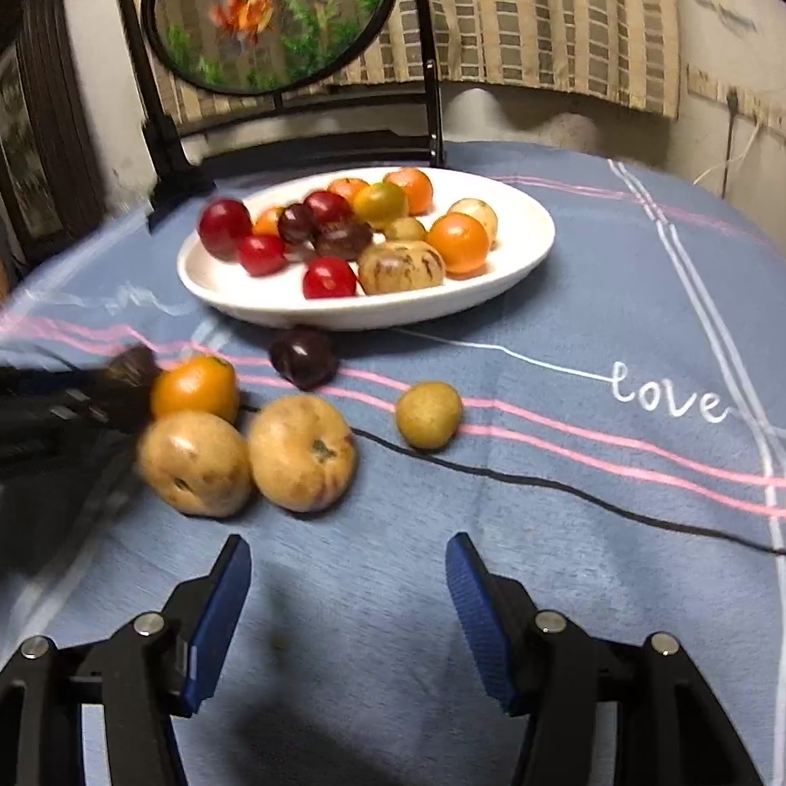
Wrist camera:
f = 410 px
- Which side border of the image, right or left, has less space between it and the white oval plate at (529, 216)?
= right
- Relative to the white oval plate at (529, 216), is steering to the right a move toward or away from it?
= toward
